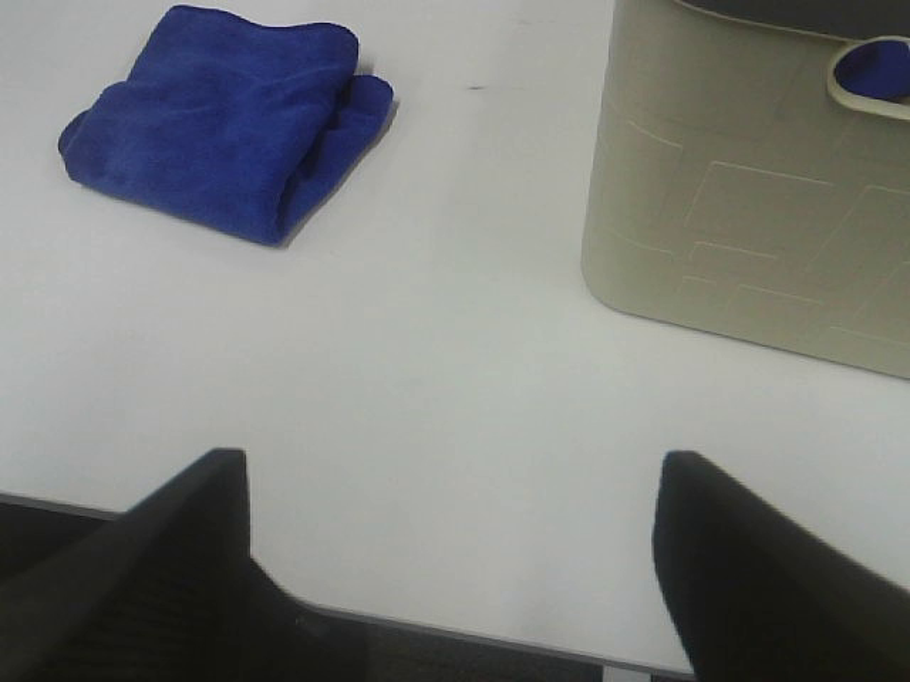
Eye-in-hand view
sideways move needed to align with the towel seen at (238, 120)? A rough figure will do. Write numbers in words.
left: thirteen centimetres
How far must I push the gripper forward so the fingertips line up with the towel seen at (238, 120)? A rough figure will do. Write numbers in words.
thirty-six centimetres
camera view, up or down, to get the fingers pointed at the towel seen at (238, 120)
up
